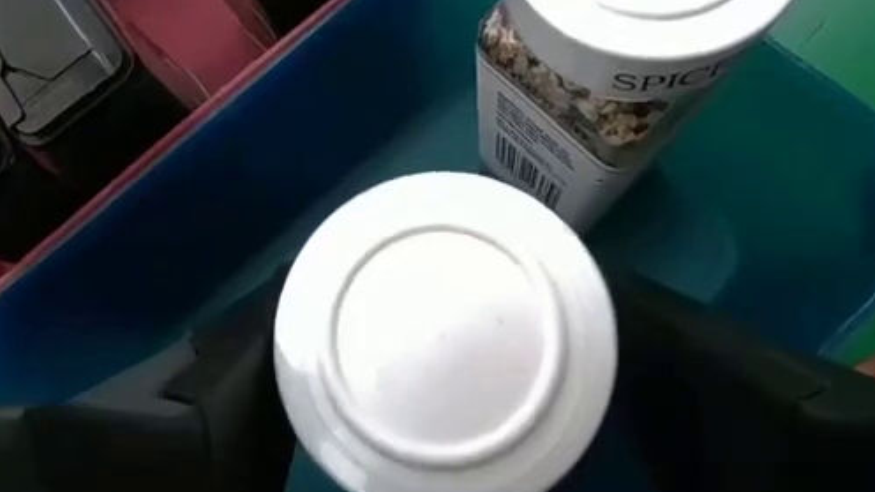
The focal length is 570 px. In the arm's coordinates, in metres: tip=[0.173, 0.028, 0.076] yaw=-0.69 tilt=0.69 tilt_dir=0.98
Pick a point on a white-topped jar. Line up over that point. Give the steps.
White-topped jar: pixel (443, 337)
Where the gripper would land: (451, 292)
Error right in the image ≈ -0.001 m
Error up in the image ≈ -0.011 m
Image right, in the arm's axes = (cos(yaw), sin(yaw)) = (cos(-0.69), sin(-0.69)) = (0.771, -0.637)
Image up, in the arm's axes = (-sin(yaw), cos(yaw)) = (0.637, 0.771)
Move = error right × image right + error up × image up = -0.001 × (0.771, -0.637) + (-0.011) × (0.637, 0.771) = (-0.008, -0.008) m
New position = tip + move = (0.173, 0.028) + (-0.008, -0.008) = (0.165, 0.020) m
Distance to move = √((-0.008)² + (-0.008)²) = 0.011 m
Lined up to begin with (within 0.02 m)? 0.011 < 0.02, so yes
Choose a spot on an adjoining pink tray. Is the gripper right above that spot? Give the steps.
Adjoining pink tray: pixel (210, 37)
Where the gripper would land: (451, 292)
Error right in the image ≈ -0.091 m
Error up in the image ≈ 0.115 m
Image right, in the arm's axes = (cos(yaw), sin(yaw)) = (cos(-0.69), sin(-0.69)) = (0.771, -0.637)
Image up, in the arm's axes = (-sin(yaw), cos(yaw)) = (0.637, 0.771)
Move = error right × image right + error up × image up = -0.091 × (0.771, -0.637) + 0.115 × (0.637, 0.771) = (0.003, 0.147) m
New position = tip + move = (0.173, 0.028) + (0.003, 0.147) = (0.176, 0.175) m
Distance to move = √(0.003² + 0.147²) = 0.147 m
Lined up (within 0.02 m)? 0.147 ≥ 0.02, so no
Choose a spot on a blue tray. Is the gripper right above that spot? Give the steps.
Blue tray: pixel (817, 223)
Where the gripper would land: (451, 292)
Error right in the image ≈ 0.093 m
Error up in the image ≈ 0.022 m
Image right, in the arm's axes = (cos(yaw), sin(yaw)) = (cos(-0.69), sin(-0.69)) = (0.771, -0.637)
Image up, in the arm's axes = (-sin(yaw), cos(yaw)) = (0.637, 0.771)
Move = error right × image right + error up × image up = 0.093 × (0.771, -0.637) + 0.022 × (0.637, 0.771) = (0.086, -0.042) m
New position = tip + move = (0.173, 0.028) + (0.086, -0.042) = (0.259, -0.014) m
Distance to move = √(0.086² + (-0.042)²) = 0.096 m
Lined up (within 0.02 m)? 0.096 ≥ 0.02, so no
